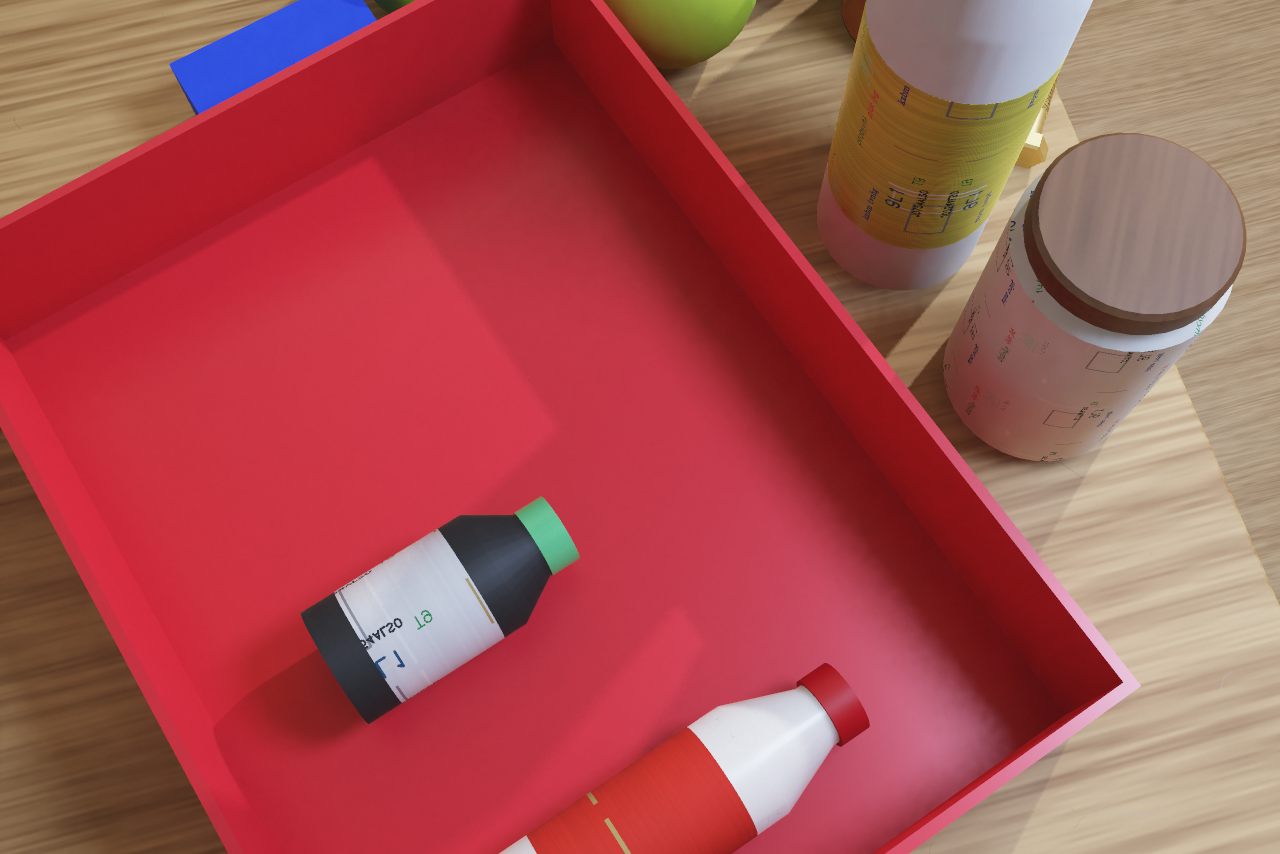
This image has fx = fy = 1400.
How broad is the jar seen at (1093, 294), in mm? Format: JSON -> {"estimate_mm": 79}
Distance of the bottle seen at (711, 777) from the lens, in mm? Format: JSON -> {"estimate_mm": 514}
